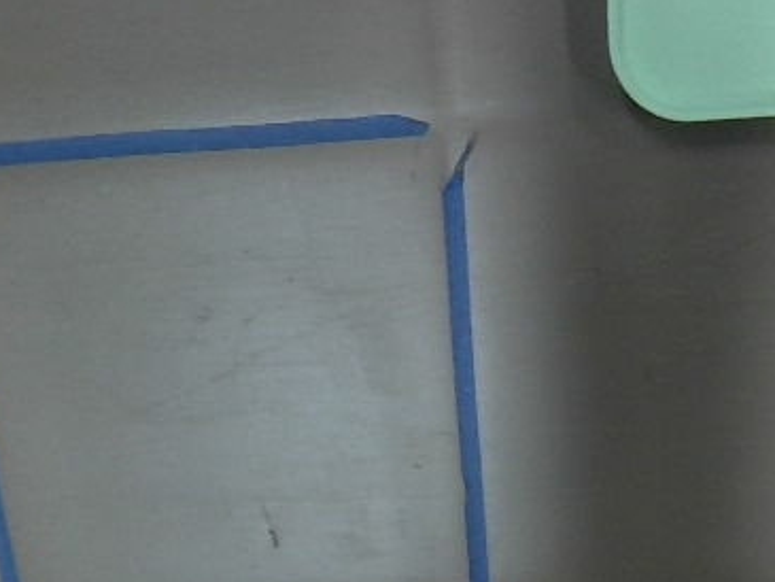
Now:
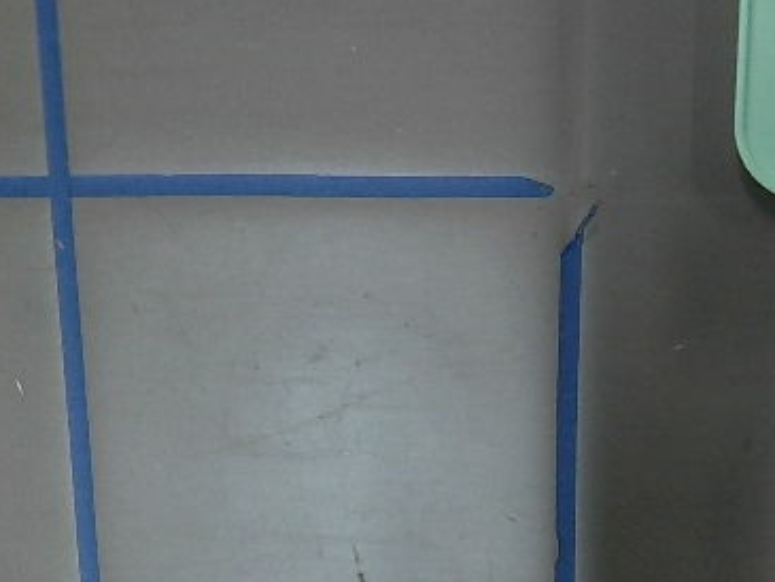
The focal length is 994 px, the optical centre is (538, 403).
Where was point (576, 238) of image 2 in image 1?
[456, 175]
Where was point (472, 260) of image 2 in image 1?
[350, 206]
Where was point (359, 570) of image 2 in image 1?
[270, 527]
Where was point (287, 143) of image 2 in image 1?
[146, 97]
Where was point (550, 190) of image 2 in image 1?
[426, 126]
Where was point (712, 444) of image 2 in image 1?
[614, 378]
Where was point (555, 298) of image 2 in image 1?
[440, 240]
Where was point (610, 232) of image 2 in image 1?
[490, 167]
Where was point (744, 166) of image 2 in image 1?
[624, 91]
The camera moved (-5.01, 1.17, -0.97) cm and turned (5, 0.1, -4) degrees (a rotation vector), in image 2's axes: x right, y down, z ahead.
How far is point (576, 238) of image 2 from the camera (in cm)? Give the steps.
Match in image 1: (456, 175)
Lens distortion: small
With the camera's turn undone = (456, 175) rotated by (-5, -0.1, 4) degrees = (468, 260)
Disparity in x = 468 - 576 = -108 px
Pixels from centre = 468 - 538 = -70 px
Depth = (focal length * move right - pixels from centre * move ahead) / disparity = (994 * (-5.01) - (-70) * (-0.97)) / (-108) = (-4979.94 - 67.9) / (-108) = -5047.84 / (-108) = 46.7 cm
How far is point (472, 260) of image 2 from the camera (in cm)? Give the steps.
Match in image 1: (350, 206)
Lens distortion: small
With the camera's turn undone = (350, 206) rotated by (-5, -0.1, 4) degrees = (362, 282)
Disparity in x = 362 - 472 = -110 px
Pixels from centre = 362 - 538 = -176 px
Depth = (focal length * move right - pixels from centre * move ahead) / disparity = (994 * (-5.01) - (-176) * (-0.97)) / (-110) = (-4979.94 - 170.72) / (-110) = -5150.66 / (-110) = 46.8 cm
